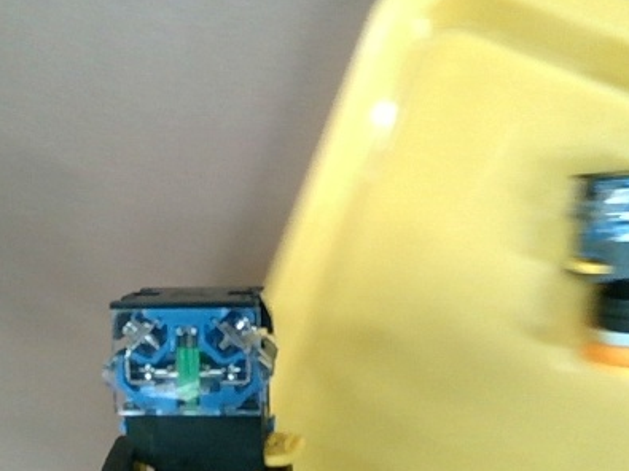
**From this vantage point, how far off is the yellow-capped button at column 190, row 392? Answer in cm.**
12.7

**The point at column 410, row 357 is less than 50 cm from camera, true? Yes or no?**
Yes.

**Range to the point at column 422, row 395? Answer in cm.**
27.6

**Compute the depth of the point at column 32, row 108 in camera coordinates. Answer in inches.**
9.9

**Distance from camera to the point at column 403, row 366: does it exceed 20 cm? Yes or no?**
Yes.

